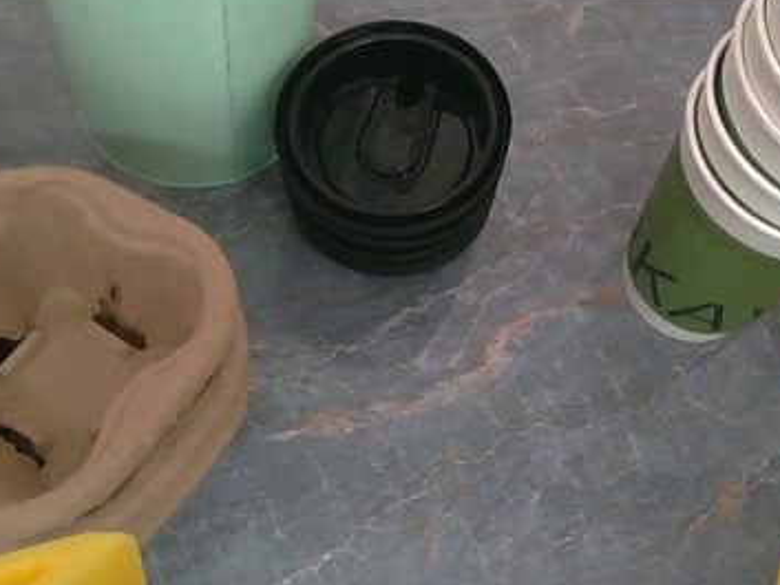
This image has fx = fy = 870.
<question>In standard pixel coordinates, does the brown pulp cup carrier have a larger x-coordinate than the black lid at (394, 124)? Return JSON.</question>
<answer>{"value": "no"}</answer>
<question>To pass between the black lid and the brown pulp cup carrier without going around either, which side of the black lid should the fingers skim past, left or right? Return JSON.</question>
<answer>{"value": "left"}</answer>
